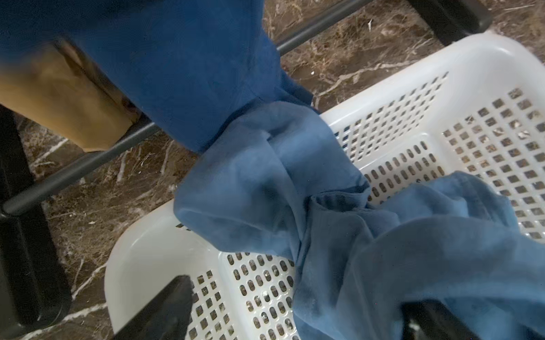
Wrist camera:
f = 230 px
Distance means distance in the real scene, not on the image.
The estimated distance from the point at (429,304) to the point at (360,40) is 30.3 cm.
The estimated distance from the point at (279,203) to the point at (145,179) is 19.1 cm.
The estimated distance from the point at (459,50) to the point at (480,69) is 3.2 cm.
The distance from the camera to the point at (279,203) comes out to 18.0 cm.
